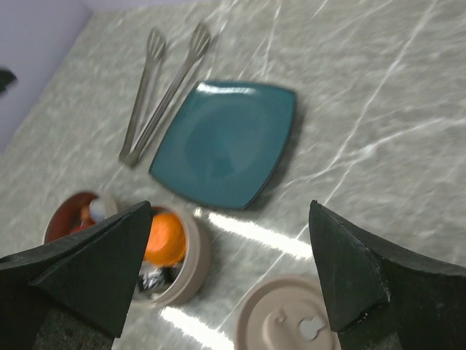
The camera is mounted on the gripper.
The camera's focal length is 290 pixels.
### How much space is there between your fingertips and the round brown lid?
177 millimeters

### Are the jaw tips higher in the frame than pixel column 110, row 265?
yes

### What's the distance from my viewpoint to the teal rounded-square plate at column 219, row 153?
386 millimeters

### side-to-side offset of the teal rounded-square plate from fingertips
left: 22 millimeters

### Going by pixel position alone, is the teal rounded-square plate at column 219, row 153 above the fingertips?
yes

